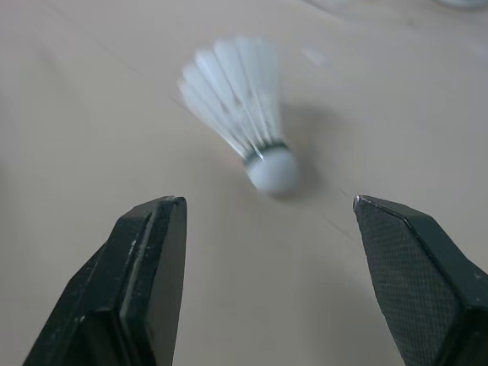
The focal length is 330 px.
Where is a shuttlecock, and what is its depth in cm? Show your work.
Position in the image: (229, 86)
Edge pixels: (222, 40), (247, 173)
Size in pixels = sqrt((247 - 222)**2 + (173 - 40)**2) = 135 px
True size ~ 7.9 cm
Depth = focal length * true size / size in pixels = 330 * 7.9 / 135 = 19.3 cm
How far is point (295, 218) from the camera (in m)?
0.156
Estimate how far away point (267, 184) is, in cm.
17.1
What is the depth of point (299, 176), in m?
0.179
